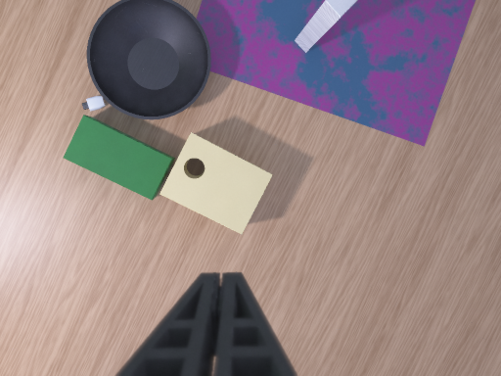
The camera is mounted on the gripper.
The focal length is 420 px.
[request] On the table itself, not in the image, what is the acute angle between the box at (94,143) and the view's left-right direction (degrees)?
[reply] 27
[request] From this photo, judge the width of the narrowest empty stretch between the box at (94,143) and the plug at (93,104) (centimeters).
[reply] 0.7
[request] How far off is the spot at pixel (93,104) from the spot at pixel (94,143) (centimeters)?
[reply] 5.4
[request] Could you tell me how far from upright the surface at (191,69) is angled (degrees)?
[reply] 52
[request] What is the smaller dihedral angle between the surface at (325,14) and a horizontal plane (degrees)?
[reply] 90
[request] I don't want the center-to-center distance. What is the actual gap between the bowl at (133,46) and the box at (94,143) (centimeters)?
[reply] 2.1
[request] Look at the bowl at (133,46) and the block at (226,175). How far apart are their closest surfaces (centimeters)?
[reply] 2.6
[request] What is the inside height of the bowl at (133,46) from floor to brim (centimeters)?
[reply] 3.1
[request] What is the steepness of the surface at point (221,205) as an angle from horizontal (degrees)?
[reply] 0
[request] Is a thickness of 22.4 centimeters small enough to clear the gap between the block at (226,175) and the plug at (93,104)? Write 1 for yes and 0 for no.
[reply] 0
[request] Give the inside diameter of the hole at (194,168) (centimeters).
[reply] 2.3
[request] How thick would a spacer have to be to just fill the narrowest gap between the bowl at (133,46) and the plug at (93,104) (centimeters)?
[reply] 2.3
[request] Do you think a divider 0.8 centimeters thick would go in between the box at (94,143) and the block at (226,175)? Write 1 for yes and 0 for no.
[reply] 0
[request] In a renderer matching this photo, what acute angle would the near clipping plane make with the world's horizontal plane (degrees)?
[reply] 8
